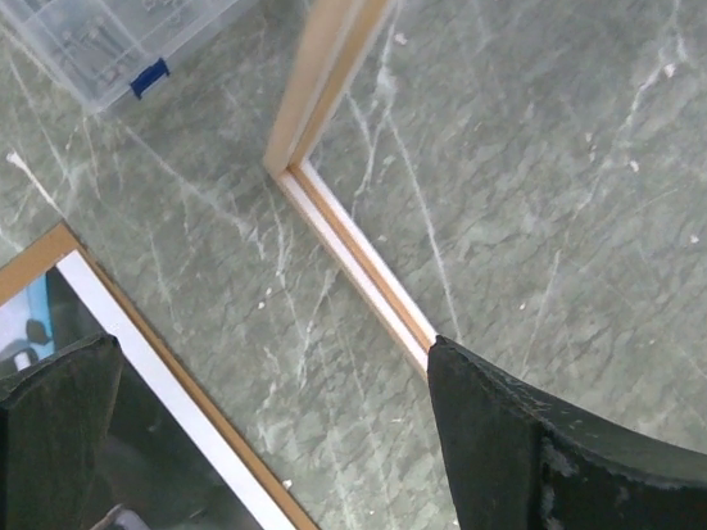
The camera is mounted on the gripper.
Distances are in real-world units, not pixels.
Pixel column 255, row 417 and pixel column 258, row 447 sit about 2.0 cm from each other.
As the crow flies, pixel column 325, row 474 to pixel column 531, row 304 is 18.3 cm.
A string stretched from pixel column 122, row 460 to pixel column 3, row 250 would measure 16.0 cm.
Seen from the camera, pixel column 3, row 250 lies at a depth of 34.4 cm.
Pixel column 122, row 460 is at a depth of 34.3 cm.
